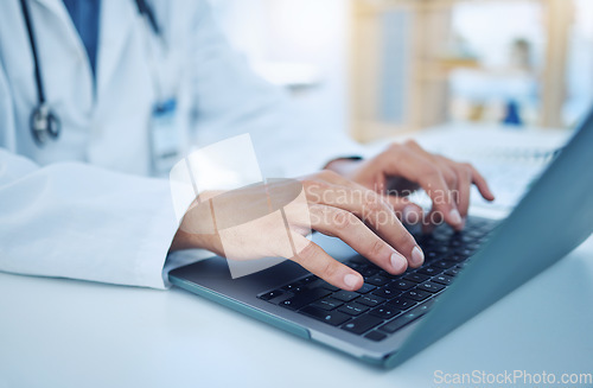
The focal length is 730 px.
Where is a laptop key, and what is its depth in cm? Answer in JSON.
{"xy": [304, 298], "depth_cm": 54.3}
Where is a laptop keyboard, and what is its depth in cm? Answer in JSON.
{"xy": [386, 288], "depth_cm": 55.4}
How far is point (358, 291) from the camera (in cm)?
55.0
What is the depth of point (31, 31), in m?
0.854
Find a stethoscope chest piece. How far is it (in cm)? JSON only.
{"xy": [44, 125], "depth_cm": 86.2}
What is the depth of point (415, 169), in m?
0.748
